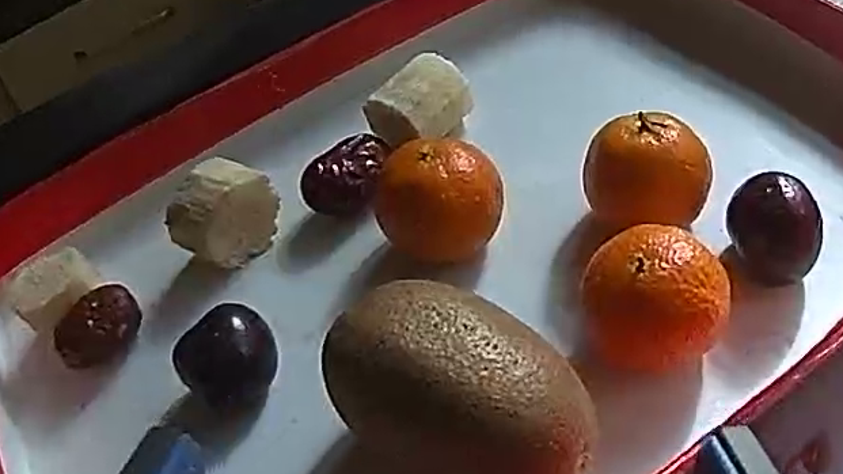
The camera is separated from the tangerine at pixel (x=645, y=170) by 21cm.
The camera sees the dark plum at pixel (x=774, y=219) at a depth of 20cm.
To grasp the orange at pixel (x=653, y=285), the gripper must open about 3cm.
Comparing the orange at pixel (x=653, y=285) with the tray, the object at greater depth is the tray.
